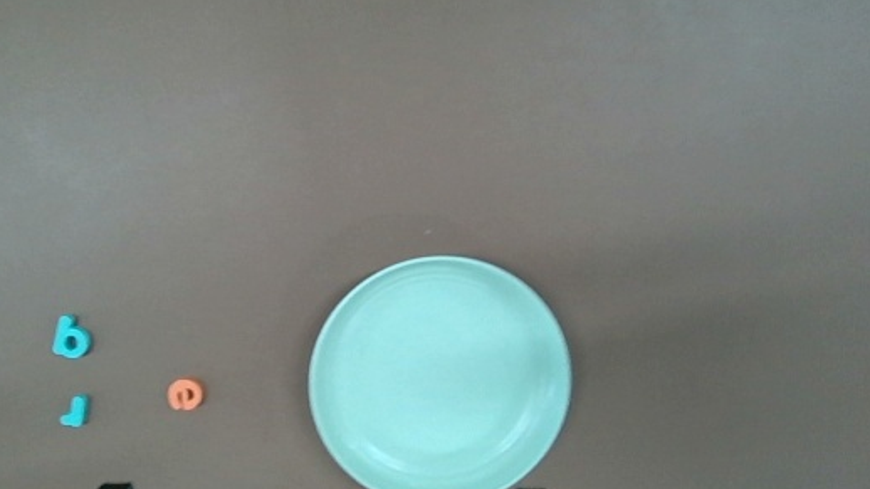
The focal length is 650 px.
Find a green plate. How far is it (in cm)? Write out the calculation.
Pixel: (442, 365)
Edges: (309, 382), (570, 382)
Size in pixels = 570 - 309 = 261 px
Real size ≈ 19.9 cm
Depth = focal length · real size / size in pixels = 650 · 19.9 / 261 = 49.6 cm
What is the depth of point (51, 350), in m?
0.513
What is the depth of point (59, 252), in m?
0.503
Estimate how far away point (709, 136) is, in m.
0.494
